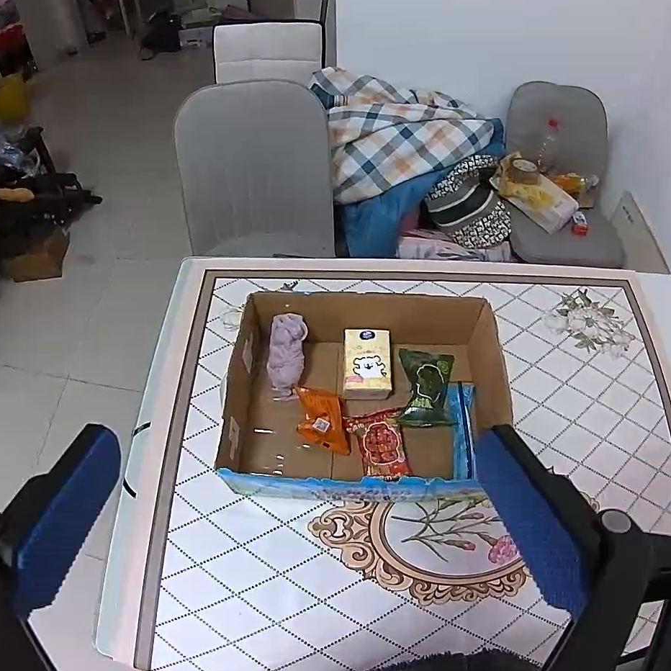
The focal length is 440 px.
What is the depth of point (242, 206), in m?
1.129
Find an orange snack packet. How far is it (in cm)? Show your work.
Pixel: (322, 427)
Opposite edges: (320, 388), (324, 447)
Apparent span = √((324 − 320)² + (447 − 388)²) = 59 px
True span ≈ 7.6 cm
Depth = focal length × true span ÷ apparent span = 440 × 7.6 ÷ 59 = 56.7 cm
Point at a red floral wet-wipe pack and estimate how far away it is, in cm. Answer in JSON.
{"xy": [378, 430], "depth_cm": 54.1}
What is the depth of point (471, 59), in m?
1.128
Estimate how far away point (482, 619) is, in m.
0.399
